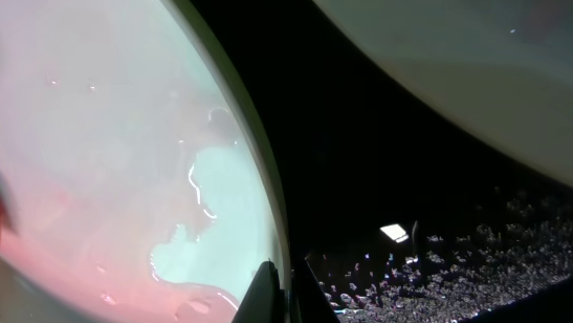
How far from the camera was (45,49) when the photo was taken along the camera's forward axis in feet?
0.323

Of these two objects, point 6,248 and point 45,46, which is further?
point 6,248

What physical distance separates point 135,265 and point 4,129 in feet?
0.226

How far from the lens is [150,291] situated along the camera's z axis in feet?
0.441

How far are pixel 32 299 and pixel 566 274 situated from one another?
0.204 m

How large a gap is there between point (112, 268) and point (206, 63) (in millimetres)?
100

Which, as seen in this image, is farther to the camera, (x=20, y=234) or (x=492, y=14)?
(x=20, y=234)

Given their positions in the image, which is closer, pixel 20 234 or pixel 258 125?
pixel 258 125

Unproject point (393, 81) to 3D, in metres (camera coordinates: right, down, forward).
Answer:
(0.023, -0.017, 0.074)

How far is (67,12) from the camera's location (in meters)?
0.090

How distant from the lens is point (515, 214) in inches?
3.19

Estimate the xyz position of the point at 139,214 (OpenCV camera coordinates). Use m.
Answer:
(-0.052, 0.019, 0.118)

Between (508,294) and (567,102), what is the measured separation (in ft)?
0.174

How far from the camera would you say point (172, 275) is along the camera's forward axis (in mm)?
126

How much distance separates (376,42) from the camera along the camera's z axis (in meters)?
0.071

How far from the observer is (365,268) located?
10.2cm

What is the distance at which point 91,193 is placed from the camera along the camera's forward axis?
0.395ft
